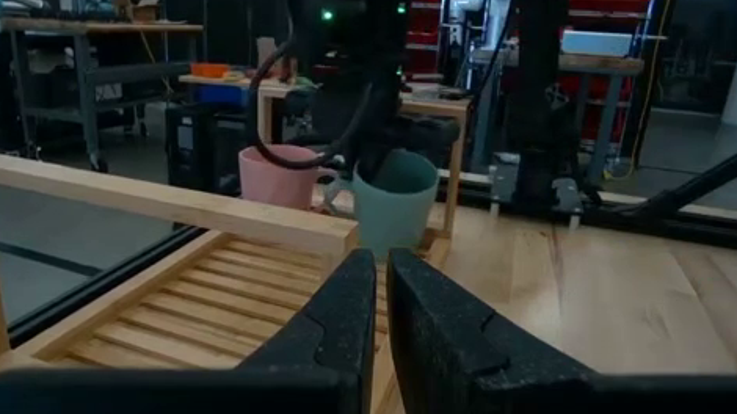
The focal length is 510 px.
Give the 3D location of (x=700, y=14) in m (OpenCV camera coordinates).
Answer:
(2.601, -1.513, 4.051)

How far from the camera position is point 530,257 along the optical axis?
0.602 meters

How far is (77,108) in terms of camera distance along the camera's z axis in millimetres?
3241

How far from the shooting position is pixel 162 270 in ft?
1.512

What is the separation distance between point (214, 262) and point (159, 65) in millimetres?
3372

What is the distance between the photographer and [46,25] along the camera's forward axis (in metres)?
2.897

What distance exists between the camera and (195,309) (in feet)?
1.436

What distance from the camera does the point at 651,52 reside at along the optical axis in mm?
3345

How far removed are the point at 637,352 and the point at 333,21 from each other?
1.228ft

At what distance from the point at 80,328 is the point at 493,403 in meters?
0.403

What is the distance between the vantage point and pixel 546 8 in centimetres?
61.0

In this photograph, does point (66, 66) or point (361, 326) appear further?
point (66, 66)

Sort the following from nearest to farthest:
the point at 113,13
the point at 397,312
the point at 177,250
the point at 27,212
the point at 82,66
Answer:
1. the point at 397,312
2. the point at 177,250
3. the point at 27,212
4. the point at 82,66
5. the point at 113,13

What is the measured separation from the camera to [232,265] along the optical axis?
0.515m

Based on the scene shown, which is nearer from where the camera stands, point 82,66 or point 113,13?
point 82,66

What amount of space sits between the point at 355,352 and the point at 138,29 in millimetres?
3646

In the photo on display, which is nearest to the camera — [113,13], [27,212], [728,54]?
[27,212]

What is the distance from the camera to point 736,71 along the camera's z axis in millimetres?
4095

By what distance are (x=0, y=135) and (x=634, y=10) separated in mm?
4305

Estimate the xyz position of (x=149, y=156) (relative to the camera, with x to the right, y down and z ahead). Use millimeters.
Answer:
(-1622, -377, 3654)

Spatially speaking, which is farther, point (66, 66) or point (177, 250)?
point (66, 66)

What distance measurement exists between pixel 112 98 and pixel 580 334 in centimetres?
365.5

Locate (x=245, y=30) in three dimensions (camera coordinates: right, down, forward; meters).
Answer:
(-0.972, -1.388, 3.894)
